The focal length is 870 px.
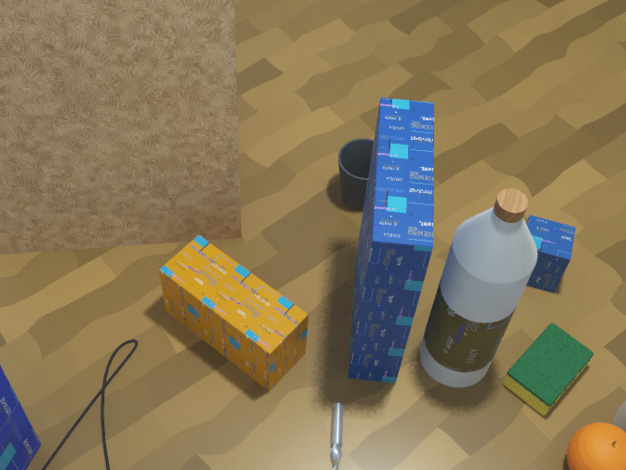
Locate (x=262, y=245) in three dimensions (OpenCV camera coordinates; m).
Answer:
(-0.068, 0.014, 1.169)

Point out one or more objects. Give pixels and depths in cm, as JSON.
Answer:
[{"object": "bottle", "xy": [479, 291], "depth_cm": 88.9}, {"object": "box", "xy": [550, 252], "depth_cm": 108.7}, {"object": "sponge", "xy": [547, 368], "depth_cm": 104.3}]

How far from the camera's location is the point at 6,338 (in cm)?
106.8

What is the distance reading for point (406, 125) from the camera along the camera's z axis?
0.92 metres

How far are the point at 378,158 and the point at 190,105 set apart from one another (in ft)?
0.74

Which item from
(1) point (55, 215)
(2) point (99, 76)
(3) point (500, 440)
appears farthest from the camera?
(1) point (55, 215)

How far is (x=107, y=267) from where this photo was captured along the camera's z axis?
3.730 feet

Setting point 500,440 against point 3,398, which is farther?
point 500,440

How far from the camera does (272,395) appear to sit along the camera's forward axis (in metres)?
1.04

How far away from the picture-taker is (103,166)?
3.369ft

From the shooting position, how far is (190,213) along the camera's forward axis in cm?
111.8

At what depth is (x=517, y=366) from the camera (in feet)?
3.42

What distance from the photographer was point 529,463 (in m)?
1.01

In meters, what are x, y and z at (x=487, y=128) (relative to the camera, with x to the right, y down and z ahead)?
(0.265, -0.162, 1.317)

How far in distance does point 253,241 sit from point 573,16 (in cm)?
71.9

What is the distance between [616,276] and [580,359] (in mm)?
170

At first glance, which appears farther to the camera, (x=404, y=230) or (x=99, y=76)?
(x=99, y=76)

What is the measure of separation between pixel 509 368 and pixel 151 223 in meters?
0.49
